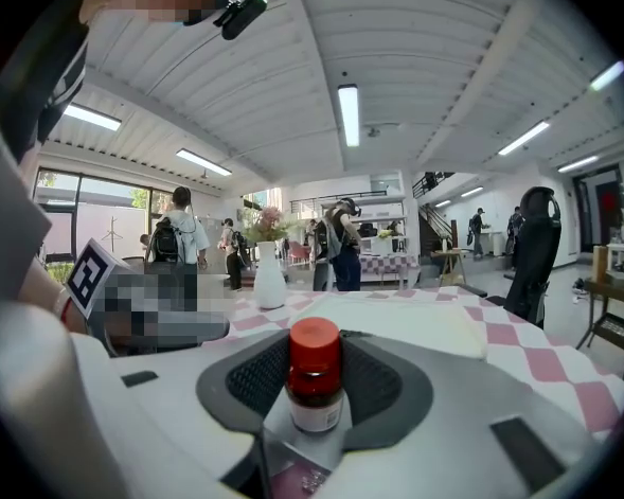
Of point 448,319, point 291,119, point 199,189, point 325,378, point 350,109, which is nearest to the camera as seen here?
point 325,378

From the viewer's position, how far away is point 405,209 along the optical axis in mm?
3374

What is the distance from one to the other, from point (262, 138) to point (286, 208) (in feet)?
8.937

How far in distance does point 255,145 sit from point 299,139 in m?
0.844

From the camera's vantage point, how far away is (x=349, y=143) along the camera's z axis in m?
2.235

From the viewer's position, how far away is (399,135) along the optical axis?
2392 millimetres

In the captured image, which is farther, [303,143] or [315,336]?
[303,143]

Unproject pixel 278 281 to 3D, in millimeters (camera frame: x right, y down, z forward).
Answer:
(-103, 96, 474)

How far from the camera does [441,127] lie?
188.6 centimetres

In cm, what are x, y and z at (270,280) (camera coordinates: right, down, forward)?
(-12.4, 9.2, 46.5)

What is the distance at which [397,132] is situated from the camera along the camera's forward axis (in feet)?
7.679

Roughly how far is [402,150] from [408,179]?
70.0 centimetres

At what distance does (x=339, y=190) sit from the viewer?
5.278 meters

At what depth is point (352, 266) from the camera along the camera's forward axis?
1533mm

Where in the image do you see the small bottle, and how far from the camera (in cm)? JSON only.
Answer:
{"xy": [315, 390], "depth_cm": 8.9}

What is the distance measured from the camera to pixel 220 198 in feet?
15.333

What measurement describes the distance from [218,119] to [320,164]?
244.3 cm

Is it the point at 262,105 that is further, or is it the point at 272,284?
the point at 262,105
